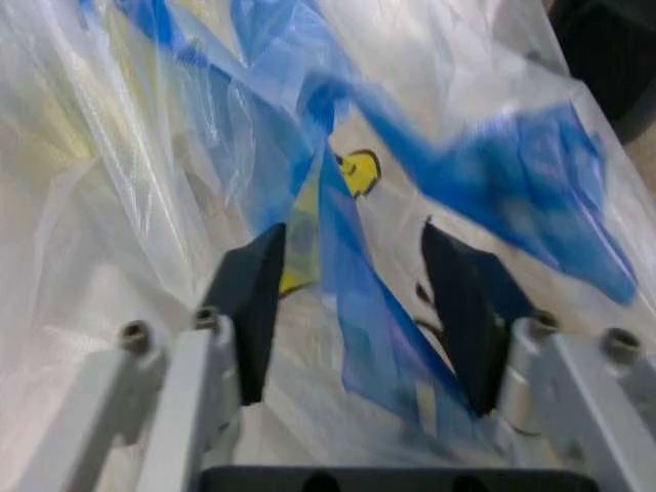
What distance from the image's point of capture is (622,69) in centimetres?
48.9

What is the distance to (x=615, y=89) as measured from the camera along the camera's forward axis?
0.507m
